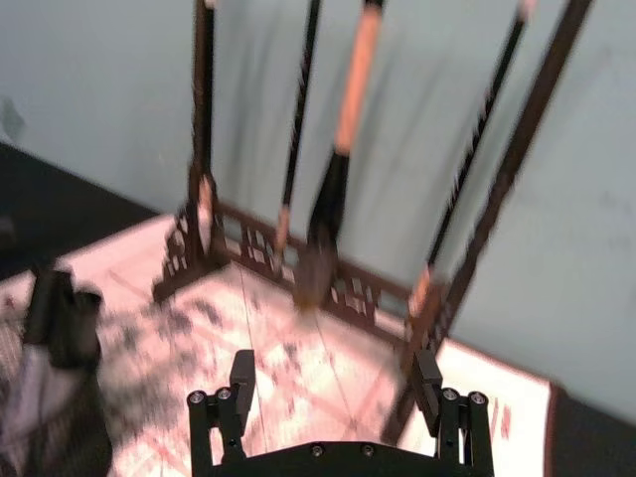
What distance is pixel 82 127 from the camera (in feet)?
2.342

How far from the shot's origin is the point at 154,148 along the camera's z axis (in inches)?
25.73

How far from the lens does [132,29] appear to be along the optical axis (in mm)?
558

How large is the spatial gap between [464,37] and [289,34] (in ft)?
0.640

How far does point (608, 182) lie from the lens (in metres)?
0.365

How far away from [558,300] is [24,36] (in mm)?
913

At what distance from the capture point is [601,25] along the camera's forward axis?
0.317 meters

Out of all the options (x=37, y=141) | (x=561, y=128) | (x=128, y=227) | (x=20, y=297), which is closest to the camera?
(x=561, y=128)

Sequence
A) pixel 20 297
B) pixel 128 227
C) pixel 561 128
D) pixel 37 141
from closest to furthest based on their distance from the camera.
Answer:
pixel 561 128, pixel 20 297, pixel 128 227, pixel 37 141

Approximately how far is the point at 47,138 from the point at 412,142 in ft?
2.449

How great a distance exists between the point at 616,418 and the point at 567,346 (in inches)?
3.39

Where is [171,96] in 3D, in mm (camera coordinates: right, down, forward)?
(-217, -213, 586)

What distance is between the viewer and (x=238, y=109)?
1.745 feet

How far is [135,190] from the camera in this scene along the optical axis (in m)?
0.729

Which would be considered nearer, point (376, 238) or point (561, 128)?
point (561, 128)

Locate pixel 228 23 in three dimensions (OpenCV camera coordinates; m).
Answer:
(-0.108, -0.266, 0.480)

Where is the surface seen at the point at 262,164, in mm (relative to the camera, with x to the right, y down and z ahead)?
(-75, -106, 557)

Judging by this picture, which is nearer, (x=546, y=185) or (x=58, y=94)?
(x=546, y=185)

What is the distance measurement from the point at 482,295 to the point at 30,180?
0.745 m

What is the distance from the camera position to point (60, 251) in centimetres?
53.4

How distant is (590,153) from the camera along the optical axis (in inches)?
14.20

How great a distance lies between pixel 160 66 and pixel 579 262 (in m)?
0.599

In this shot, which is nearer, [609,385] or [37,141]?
[609,385]
